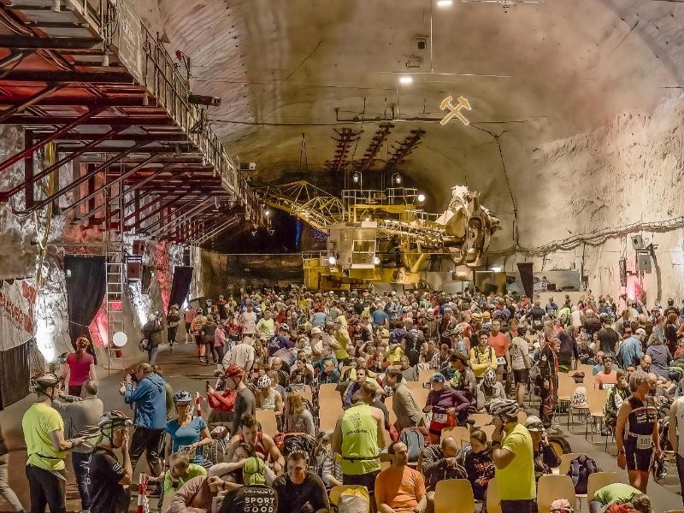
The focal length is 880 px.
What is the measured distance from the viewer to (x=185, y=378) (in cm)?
2089

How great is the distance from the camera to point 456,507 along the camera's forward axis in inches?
310

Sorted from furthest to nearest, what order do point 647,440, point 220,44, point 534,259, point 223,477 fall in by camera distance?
point 534,259 → point 220,44 → point 647,440 → point 223,477

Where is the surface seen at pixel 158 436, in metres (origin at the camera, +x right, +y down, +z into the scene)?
(-2.22, 2.18, 10.69)

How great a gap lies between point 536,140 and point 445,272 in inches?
508

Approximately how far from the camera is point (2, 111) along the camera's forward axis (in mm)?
12984

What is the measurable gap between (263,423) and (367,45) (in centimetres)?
1944

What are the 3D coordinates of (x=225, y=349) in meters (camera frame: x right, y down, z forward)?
(-2.80, 2.23, 21.22)

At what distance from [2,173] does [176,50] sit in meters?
6.68

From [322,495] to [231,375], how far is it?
338cm

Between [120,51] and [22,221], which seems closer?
[120,51]

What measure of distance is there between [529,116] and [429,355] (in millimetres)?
16506

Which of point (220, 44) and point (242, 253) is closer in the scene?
point (220, 44)

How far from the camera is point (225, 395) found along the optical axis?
1109 cm

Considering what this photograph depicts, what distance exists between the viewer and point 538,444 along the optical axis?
8305mm

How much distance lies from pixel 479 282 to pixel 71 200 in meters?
20.8

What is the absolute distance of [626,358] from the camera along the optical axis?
1598 cm

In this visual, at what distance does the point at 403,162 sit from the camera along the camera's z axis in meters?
52.6

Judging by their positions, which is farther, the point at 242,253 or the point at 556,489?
the point at 242,253

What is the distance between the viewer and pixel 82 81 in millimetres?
11969

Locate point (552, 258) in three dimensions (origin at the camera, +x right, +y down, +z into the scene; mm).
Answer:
(8011, 81, 33562)

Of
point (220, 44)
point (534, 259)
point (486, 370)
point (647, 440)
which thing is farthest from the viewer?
point (534, 259)

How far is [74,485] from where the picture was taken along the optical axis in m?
11.0
